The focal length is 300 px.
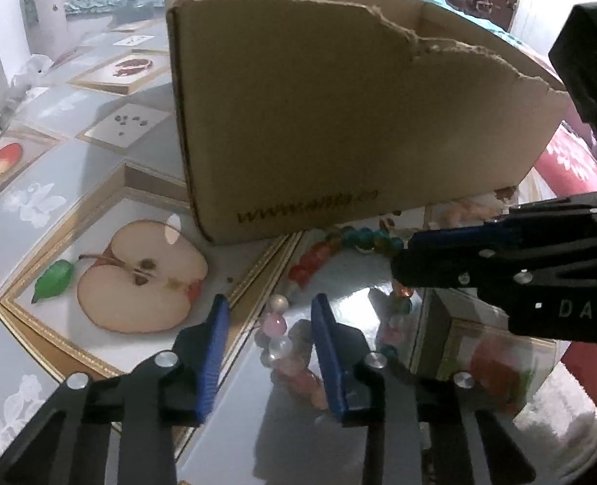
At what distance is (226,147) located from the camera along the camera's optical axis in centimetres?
9.9

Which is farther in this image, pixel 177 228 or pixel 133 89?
pixel 133 89

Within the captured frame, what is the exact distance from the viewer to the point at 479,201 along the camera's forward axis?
0.688 feet

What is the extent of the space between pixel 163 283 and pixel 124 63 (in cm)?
32.1

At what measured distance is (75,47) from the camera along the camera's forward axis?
0.321m

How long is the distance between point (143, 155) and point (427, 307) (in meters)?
0.204

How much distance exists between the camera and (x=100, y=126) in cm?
19.5

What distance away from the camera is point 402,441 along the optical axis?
51 mm

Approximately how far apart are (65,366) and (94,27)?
2228mm

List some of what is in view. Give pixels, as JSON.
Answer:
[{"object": "bead necklace", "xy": [290, 342]}]

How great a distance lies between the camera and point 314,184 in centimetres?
13.1

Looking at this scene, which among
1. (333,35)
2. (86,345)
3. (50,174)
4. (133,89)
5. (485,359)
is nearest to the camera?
(333,35)

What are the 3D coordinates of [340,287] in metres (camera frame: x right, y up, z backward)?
(0.021, -0.022, -0.147)

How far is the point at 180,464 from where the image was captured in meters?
0.086

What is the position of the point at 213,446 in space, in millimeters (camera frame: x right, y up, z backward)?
(-31, -81, -94)

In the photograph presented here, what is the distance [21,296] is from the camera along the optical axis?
0.106m

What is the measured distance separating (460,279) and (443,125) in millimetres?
73

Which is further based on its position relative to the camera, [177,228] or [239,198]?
[177,228]
